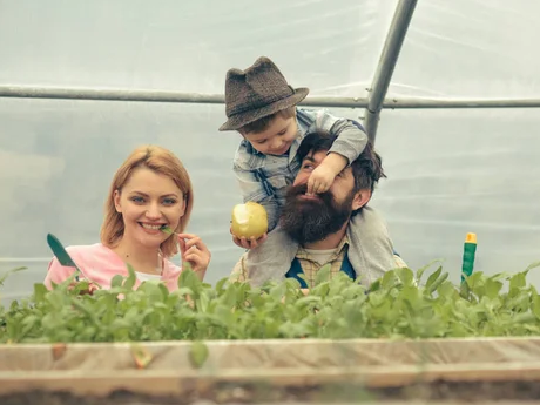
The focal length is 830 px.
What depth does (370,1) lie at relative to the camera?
442 cm

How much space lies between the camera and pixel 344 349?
63.1 inches

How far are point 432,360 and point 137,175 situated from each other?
1629 millimetres

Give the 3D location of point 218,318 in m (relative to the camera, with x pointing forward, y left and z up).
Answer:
(1.75, 0.11, -0.25)

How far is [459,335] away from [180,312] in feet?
2.02

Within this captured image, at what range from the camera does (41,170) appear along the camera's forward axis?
4.45 m

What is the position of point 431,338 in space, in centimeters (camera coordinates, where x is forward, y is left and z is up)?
(173, -34, -29)

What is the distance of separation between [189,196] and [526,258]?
2561mm

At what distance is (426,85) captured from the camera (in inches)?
182

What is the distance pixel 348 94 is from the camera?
451 cm

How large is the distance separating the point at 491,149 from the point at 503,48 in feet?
1.92

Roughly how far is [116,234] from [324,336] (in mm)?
1595

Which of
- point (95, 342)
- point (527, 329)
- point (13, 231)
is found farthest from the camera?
point (13, 231)

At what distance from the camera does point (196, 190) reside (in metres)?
4.62

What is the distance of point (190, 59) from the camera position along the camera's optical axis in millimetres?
4438

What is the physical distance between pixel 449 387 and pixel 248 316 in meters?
0.53

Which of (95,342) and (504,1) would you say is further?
(504,1)

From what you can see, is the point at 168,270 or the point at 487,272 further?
the point at 487,272

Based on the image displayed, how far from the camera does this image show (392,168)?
477cm

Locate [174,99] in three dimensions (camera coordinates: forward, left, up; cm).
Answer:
(439, 51, 55)

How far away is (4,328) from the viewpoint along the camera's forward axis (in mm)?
2043

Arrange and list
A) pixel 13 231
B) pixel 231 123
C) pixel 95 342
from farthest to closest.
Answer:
1. pixel 13 231
2. pixel 231 123
3. pixel 95 342

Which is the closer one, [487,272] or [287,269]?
[287,269]
